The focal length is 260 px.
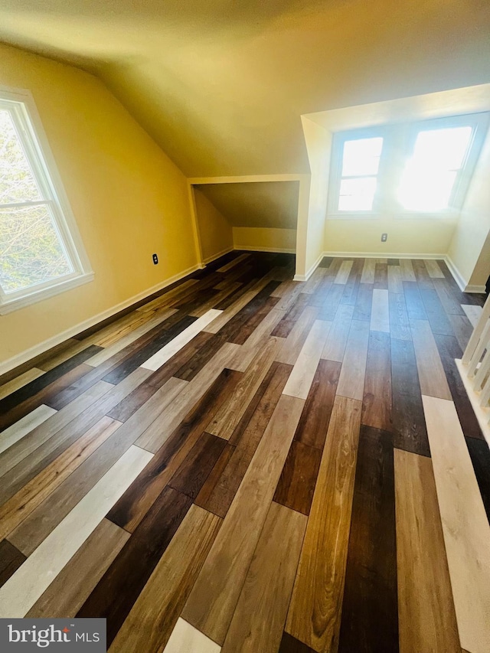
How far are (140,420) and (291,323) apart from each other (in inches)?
59.8

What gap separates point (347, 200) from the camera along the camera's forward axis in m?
3.92

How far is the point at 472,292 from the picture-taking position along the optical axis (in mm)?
2795

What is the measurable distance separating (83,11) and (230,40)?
2.65 feet

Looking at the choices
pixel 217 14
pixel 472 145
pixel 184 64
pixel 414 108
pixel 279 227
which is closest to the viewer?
pixel 217 14

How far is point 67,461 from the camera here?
4.39ft

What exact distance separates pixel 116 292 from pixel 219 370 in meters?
1.64

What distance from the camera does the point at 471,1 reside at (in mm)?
1253

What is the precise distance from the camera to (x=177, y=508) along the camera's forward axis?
112cm

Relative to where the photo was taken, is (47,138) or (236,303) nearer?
(47,138)

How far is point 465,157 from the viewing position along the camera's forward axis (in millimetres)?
3209

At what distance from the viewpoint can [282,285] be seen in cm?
330

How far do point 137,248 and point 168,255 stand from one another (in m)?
0.52

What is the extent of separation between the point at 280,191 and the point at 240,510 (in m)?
3.43

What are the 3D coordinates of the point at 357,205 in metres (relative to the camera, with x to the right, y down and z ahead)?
(1.69, -1.83, 3.91)

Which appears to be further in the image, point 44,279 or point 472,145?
point 472,145

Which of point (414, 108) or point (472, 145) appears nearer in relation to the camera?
point (414, 108)

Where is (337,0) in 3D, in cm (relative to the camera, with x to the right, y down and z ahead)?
(46, -161, 128)

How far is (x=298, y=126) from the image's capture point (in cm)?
228

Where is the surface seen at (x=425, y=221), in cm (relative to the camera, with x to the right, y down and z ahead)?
(254, -148, 365)

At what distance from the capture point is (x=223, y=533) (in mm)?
1025

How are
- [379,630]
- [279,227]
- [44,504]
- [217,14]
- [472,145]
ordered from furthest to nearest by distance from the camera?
1. [279,227]
2. [472,145]
3. [217,14]
4. [44,504]
5. [379,630]

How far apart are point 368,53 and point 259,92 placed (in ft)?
2.56
